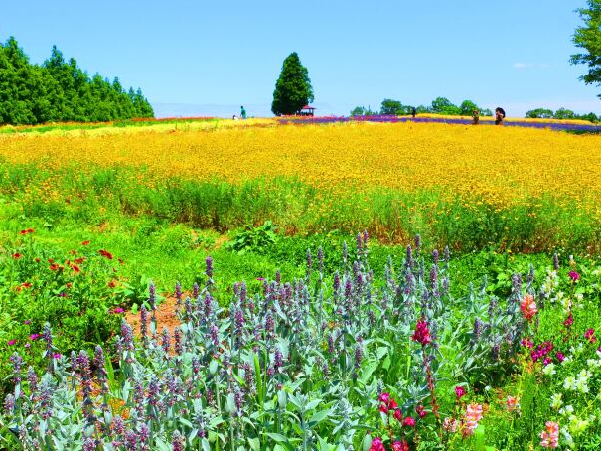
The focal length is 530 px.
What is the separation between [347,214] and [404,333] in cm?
524

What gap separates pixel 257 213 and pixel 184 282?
313 centimetres

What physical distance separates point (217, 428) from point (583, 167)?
11.3m

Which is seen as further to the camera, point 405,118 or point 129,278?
point 405,118

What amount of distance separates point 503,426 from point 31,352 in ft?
11.2

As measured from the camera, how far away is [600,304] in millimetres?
5218

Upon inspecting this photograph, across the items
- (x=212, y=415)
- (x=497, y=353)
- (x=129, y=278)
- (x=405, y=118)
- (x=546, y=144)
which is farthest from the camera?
(x=405, y=118)

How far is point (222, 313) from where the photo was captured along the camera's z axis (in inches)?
204

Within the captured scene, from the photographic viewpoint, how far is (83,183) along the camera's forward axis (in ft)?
37.2

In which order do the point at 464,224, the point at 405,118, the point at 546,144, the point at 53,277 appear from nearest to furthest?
the point at 53,277, the point at 464,224, the point at 546,144, the point at 405,118

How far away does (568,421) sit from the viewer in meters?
2.97

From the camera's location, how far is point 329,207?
866cm

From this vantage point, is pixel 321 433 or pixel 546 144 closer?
pixel 321 433

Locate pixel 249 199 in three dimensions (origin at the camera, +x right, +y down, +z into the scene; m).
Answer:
(-0.89, -0.46, 9.20)

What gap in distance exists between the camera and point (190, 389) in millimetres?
2697

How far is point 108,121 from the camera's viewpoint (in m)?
41.4

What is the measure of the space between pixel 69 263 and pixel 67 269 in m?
0.15

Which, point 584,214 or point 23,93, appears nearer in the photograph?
point 584,214

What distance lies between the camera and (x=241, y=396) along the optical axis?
2.32 meters

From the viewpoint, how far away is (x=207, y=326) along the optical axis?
2916mm

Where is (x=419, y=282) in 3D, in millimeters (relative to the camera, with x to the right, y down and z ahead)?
(875, 419, 3848)

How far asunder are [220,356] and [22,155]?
43.5ft

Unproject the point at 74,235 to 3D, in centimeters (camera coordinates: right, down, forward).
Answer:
(-381, 18, 886)
